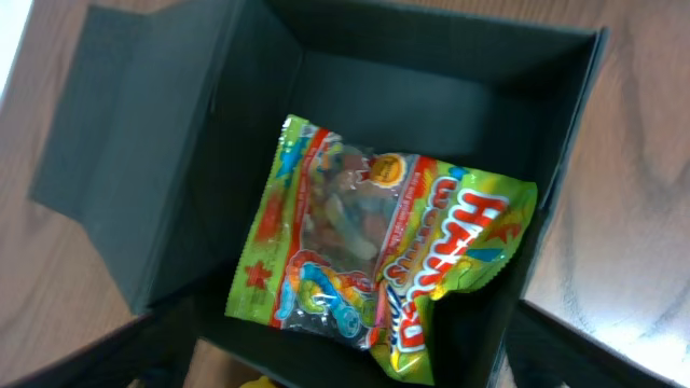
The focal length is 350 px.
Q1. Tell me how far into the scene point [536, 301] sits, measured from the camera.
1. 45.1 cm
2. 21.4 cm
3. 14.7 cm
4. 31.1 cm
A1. 2.

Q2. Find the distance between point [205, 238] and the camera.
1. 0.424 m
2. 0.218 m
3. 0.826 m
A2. 2.

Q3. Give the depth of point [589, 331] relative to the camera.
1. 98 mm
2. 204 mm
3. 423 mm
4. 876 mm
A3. 2.

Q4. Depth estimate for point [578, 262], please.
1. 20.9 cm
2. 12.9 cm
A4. 1.

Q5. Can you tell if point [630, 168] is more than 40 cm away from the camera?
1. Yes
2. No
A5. 2.

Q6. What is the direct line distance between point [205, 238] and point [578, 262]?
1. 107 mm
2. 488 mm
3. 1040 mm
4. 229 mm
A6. 4.

